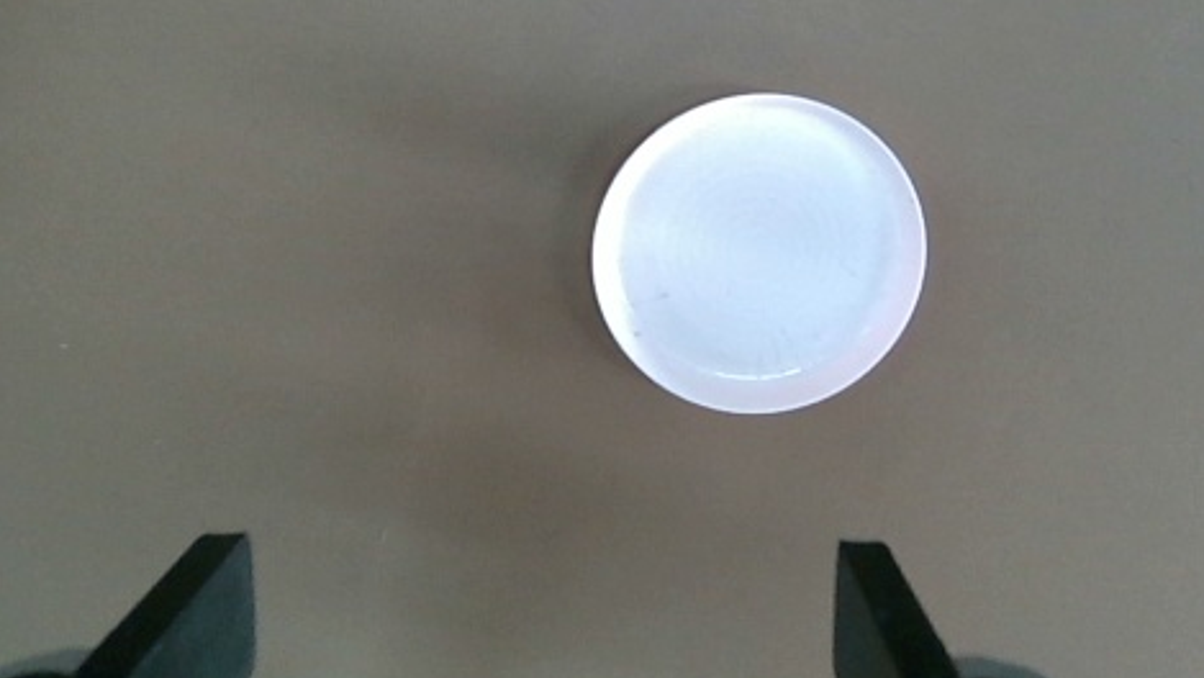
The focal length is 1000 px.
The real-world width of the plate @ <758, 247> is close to 18.5 cm.
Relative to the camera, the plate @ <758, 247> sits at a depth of 56.7 cm.
